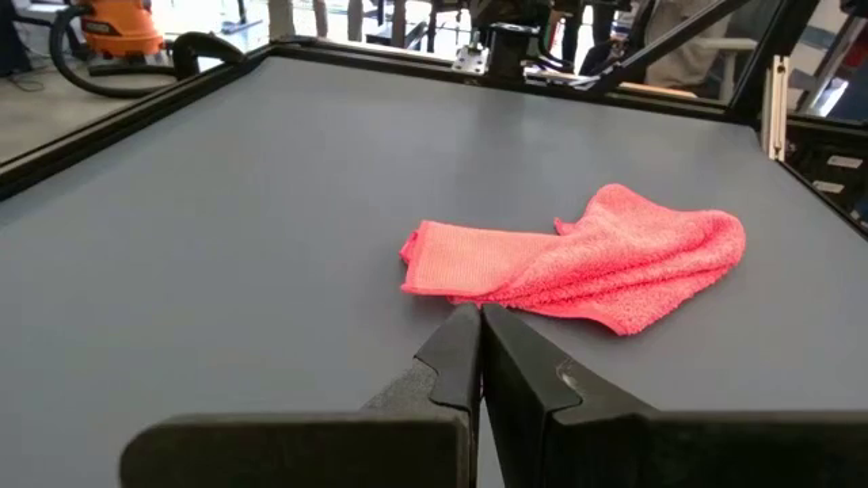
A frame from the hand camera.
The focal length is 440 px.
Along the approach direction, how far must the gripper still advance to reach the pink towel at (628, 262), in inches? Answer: 8 in.
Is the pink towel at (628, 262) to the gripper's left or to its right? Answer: Right.
